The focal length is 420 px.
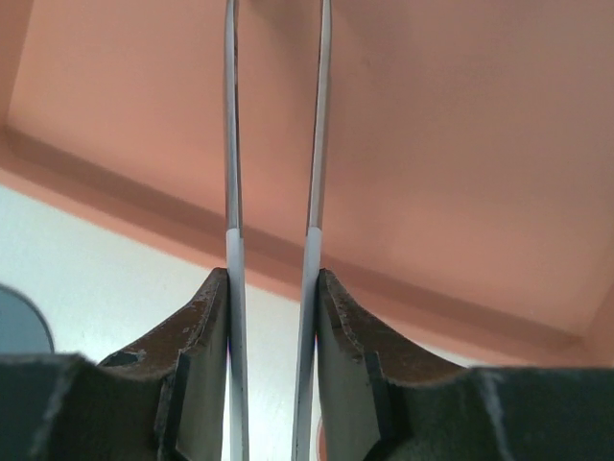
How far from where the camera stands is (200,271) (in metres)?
0.226

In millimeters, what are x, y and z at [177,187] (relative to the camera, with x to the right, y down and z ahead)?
(-65, -21, 203)

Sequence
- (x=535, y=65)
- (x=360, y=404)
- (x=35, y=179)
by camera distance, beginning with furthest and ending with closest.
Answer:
1. (x=535, y=65)
2. (x=35, y=179)
3. (x=360, y=404)

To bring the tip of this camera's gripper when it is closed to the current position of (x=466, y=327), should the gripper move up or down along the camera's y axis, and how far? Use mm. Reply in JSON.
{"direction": "down", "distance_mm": 31}

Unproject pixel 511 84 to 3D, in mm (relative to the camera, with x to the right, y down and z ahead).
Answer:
(98, -70, 203)

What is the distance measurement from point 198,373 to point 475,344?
161mm

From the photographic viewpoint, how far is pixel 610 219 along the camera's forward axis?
0.215 meters

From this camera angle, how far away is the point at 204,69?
0.196 metres

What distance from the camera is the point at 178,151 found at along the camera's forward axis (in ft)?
0.659

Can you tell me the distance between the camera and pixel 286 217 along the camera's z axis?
20.8 cm

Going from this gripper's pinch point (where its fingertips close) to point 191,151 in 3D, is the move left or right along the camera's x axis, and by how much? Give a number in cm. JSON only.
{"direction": "left", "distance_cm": 4.6}

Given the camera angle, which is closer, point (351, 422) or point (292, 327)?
point (351, 422)

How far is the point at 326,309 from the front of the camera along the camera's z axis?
11.4cm

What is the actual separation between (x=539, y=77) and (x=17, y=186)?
250 millimetres

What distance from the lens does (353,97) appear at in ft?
0.660

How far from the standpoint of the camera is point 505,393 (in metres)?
0.035

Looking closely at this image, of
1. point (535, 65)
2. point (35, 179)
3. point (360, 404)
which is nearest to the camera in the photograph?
point (360, 404)

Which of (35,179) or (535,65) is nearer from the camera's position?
(35,179)

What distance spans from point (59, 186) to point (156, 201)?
0.044 m

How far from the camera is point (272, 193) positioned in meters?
0.206

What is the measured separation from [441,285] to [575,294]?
69mm

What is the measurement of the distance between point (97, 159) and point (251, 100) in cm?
8.2

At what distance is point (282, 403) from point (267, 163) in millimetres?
138

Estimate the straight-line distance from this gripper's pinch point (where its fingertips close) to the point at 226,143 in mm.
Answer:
84

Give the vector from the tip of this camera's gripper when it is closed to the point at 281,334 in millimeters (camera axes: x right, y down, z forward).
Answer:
(-3, 42, 84)

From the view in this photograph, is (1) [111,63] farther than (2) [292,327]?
No

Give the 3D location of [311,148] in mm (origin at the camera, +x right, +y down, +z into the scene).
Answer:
(2, -40, 204)
